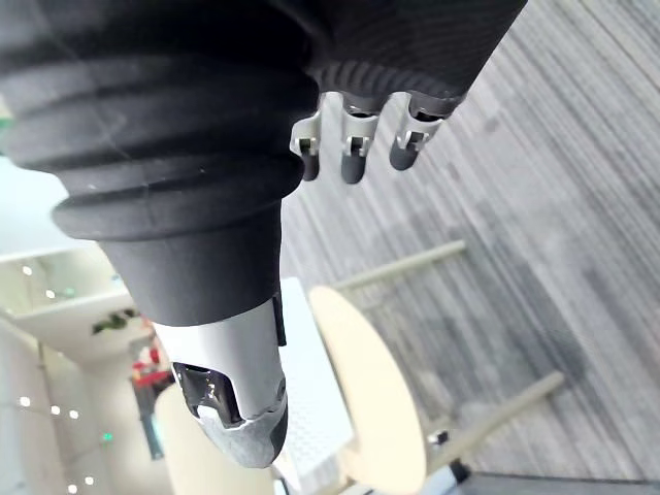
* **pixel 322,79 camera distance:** 72 millimetres
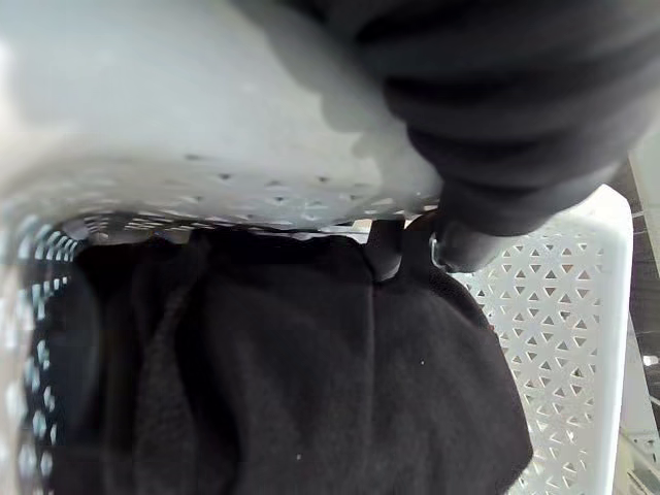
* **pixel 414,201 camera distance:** 99 millimetres
